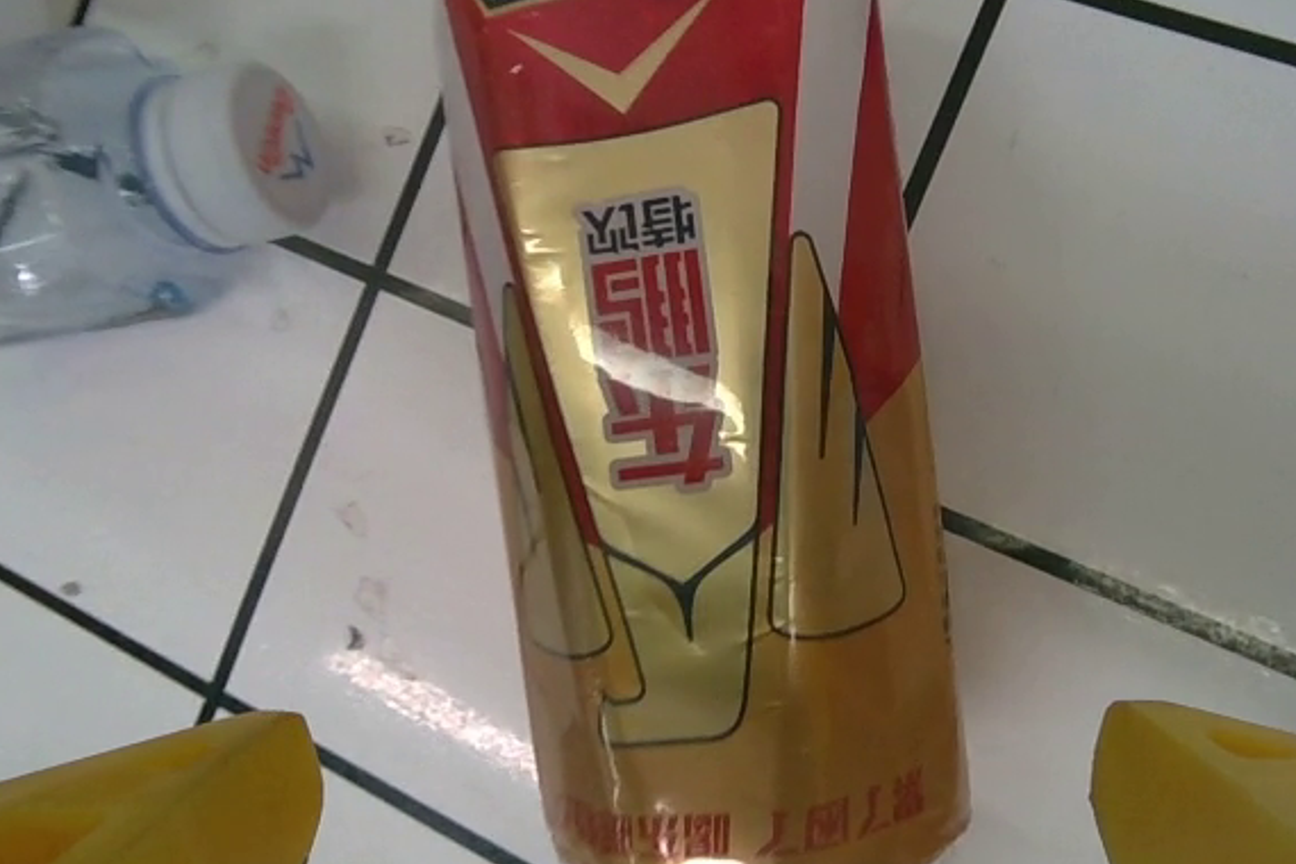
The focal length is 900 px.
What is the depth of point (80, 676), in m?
0.207
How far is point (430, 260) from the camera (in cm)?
19.1
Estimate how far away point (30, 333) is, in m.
0.182
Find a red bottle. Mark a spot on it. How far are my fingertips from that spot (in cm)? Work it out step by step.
Where the fingertips would meet: at (703, 756), depth ≈ 9.3 cm
Red bottle: at (685, 394), depth ≈ 11.2 cm
Forward = object depth - fingertip depth = 11.2 - 9.3 = 1.9 cm
Right of the fingertips ≈ -0.2 cm
Down from the fingertips ≈ -3.8 cm
Straight-line distance = √(forward² + right² + down²) = √(1.9² + (-0.2)² + (-3.8)²) = 4.3 cm
